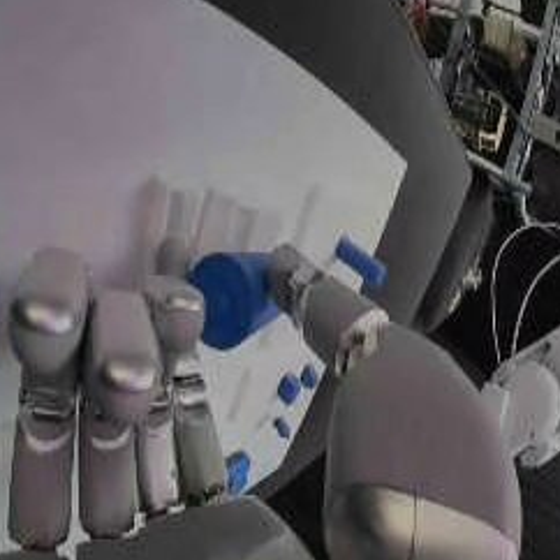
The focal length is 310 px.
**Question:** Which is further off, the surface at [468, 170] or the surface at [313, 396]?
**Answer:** The surface at [468, 170]

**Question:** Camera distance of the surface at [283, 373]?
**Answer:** 297 millimeters

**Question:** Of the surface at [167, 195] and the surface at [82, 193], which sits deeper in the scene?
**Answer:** The surface at [167, 195]

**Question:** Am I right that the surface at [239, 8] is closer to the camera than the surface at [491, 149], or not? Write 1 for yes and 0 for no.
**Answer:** 1

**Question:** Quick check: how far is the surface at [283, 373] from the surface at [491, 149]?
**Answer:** 2048 millimeters

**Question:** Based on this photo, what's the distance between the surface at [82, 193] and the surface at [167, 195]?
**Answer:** 40 millimeters

